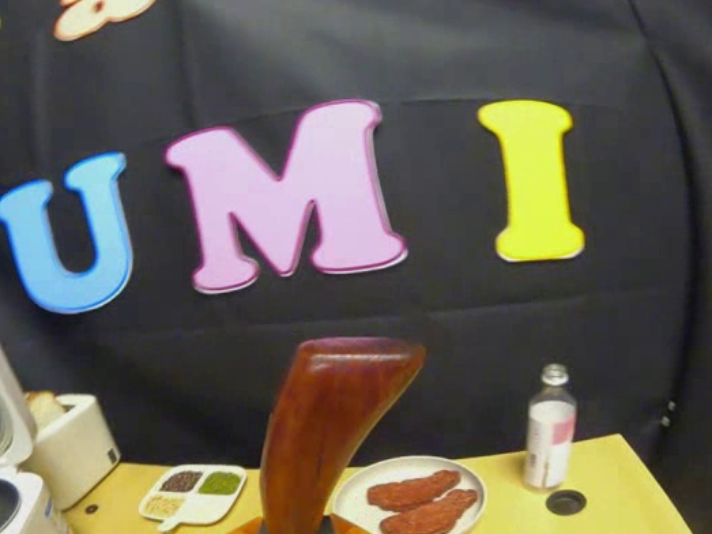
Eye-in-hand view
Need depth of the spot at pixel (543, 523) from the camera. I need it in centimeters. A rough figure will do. Around 40 cm.
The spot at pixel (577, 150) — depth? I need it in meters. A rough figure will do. The depth is 0.67 m.
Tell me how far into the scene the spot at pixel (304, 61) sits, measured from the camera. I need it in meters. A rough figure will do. I'd say 0.67 m.
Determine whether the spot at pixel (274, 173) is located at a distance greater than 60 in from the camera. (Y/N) N
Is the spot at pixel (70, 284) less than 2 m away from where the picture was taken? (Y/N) Y
